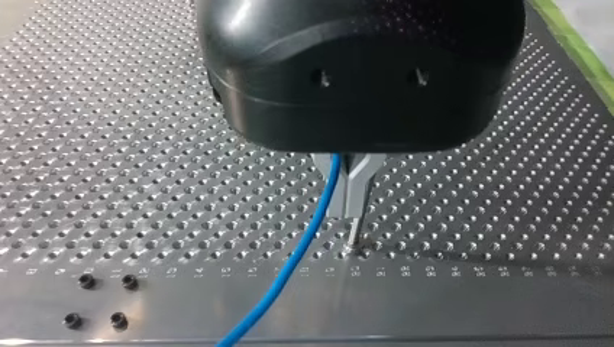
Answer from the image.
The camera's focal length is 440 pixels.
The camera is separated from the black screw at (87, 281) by 32 centimetres.
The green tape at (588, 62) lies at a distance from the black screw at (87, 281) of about 66 centimetres.
